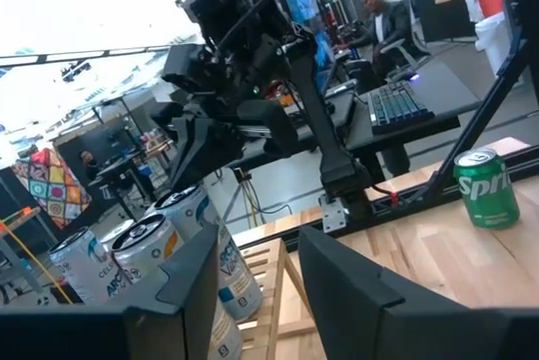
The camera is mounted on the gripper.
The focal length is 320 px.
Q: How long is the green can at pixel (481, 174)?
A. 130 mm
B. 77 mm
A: A
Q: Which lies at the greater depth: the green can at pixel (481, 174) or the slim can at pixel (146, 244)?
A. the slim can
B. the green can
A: B
